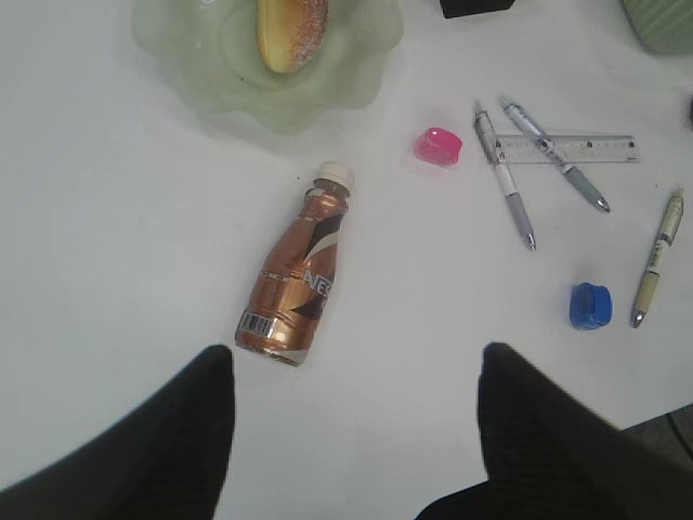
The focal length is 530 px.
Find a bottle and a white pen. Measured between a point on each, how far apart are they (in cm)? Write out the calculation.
Bottle: at (277, 324), depth ≈ 39.1 cm
White pen: at (482, 121), depth ≈ 50.3 cm
Offset across the image ≈ 24.9 cm
Depth offset = 50.3 - 39.1 = 11.2 cm
Distance = √(offset across the image² + depth offset²) = √(24.9² + 11.2²) = 27.3 cm
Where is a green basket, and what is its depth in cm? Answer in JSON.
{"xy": [663, 22], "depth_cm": 51.8}
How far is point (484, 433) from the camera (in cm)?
11.5
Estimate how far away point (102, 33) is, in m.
0.476
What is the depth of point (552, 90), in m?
0.532
